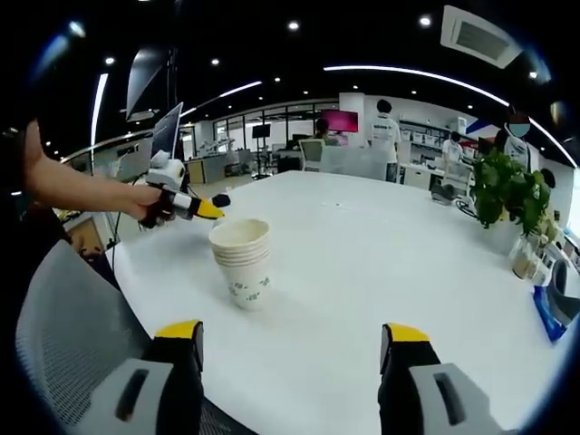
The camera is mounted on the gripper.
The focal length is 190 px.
**Question:** Give me the range from the camera to the point at [192, 245].
A) 35.1 cm
B) 74.4 cm
**Answer:** A) 35.1 cm

**Question:** Quick one: the point at [386, 263] nearer the lens than the point at [437, 204]?
A) No
B) Yes
**Answer:** B) Yes

**Question:** delta depth the point at [275, 335] vs the point at [349, 353]?
A) 8.3 cm
B) 2.6 cm
C) 14.8 cm
D) 4.7 cm
**Answer:** B) 2.6 cm

